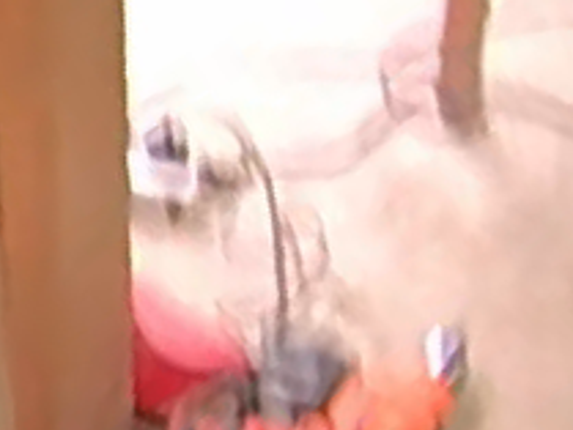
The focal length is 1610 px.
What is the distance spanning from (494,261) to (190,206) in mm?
319

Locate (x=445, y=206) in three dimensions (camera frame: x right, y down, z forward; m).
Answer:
(0.170, -0.009, 1.724)

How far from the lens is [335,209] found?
1.722m

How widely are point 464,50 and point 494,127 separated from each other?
0.318 feet

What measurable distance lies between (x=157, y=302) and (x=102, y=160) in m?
0.298

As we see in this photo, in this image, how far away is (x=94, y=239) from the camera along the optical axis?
4.062 feet

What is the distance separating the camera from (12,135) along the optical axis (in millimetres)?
1097

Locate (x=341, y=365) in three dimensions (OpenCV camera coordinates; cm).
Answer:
(4.9, 13.5, 143.8)

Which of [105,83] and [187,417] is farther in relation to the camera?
[187,417]

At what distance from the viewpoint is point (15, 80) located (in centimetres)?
106.9

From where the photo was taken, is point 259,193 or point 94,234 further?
point 259,193

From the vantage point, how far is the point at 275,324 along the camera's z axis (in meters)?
1.528

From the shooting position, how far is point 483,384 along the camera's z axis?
4.819ft

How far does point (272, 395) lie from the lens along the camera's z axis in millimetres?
1392

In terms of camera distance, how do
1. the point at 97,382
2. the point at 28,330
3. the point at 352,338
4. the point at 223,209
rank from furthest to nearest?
1. the point at 223,209
2. the point at 352,338
3. the point at 97,382
4. the point at 28,330

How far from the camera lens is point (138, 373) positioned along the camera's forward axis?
144.0 cm

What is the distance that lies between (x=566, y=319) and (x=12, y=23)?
0.735 m

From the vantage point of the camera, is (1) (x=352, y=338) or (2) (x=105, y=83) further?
(1) (x=352, y=338)

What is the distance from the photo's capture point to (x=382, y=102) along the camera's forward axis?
1906mm

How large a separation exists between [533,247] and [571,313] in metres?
0.103

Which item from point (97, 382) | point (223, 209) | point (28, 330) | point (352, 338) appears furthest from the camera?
point (223, 209)

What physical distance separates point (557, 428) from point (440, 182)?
1.315 feet

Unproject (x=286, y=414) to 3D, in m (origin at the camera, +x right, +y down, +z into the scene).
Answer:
(0.000, 0.172, 1.381)
